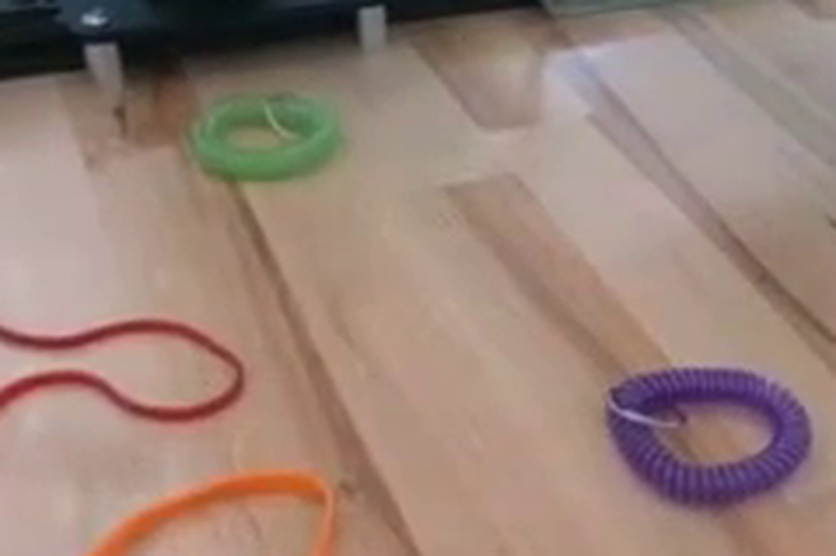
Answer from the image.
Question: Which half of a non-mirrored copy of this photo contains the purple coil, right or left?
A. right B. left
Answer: A.

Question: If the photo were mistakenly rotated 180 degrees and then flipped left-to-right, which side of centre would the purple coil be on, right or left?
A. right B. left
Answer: A.

